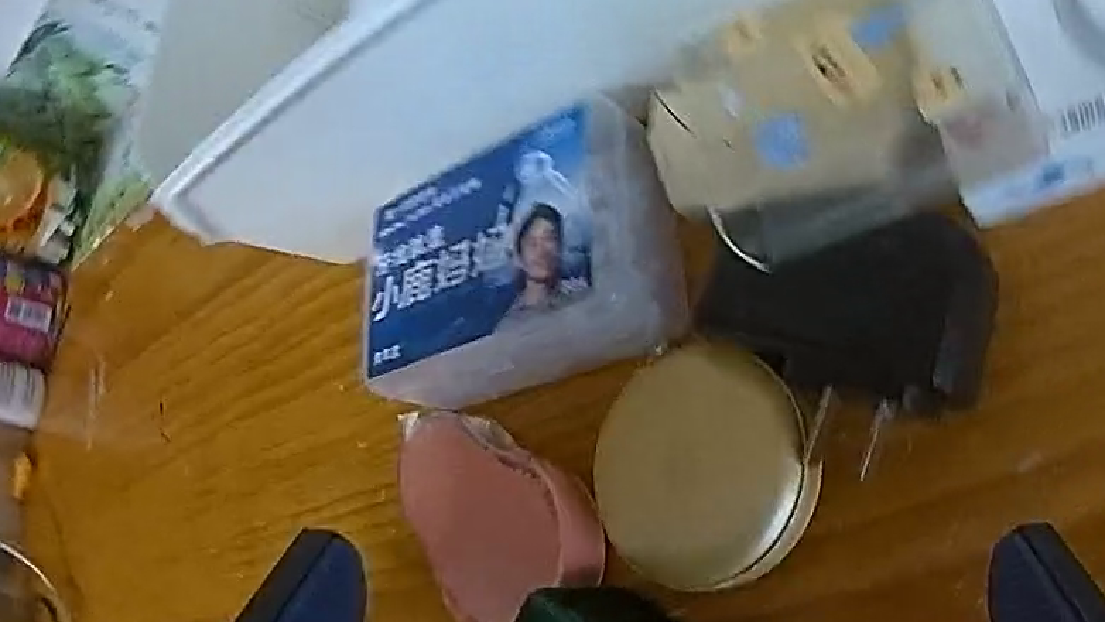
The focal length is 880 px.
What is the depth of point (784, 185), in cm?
14.9
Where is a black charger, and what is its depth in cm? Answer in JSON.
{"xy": [866, 311], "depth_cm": 16.1}
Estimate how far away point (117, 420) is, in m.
0.40
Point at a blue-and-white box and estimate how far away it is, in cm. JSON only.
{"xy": [513, 262], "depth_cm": 20.4}
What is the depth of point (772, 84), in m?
0.15
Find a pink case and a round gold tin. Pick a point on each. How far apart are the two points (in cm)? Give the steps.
Pink case: pixel (492, 530), depth: about 21.0 cm
Round gold tin: pixel (704, 467), depth: about 18.2 cm
Gap across the image: about 5.7 cm
Depth gap = 21.0 - 18.2 = 2.8 cm
Straight-line distance = sqrt(gap across the image^2 + depth gap^2) = sqrt(5.7^2 + 2.8^2) = 6.4 cm
